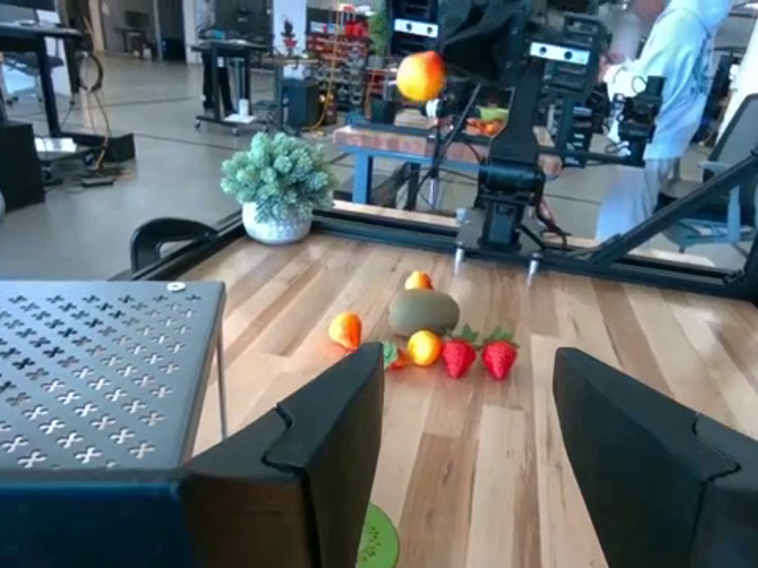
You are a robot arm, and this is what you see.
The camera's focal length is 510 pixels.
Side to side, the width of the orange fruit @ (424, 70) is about 3.1 centimetres.
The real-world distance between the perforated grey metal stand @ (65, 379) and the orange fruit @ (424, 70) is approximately 26.3 centimetres.
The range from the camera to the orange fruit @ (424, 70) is 33.3 centimetres.
